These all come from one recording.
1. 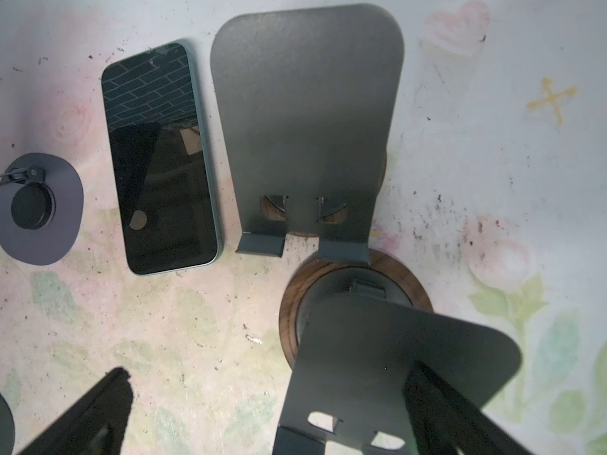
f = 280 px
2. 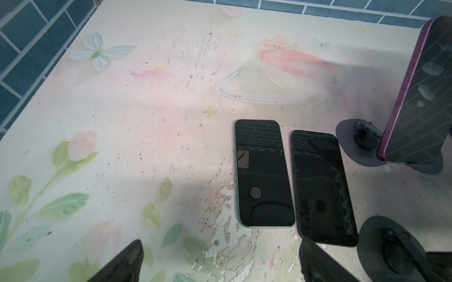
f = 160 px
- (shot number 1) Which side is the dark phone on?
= left
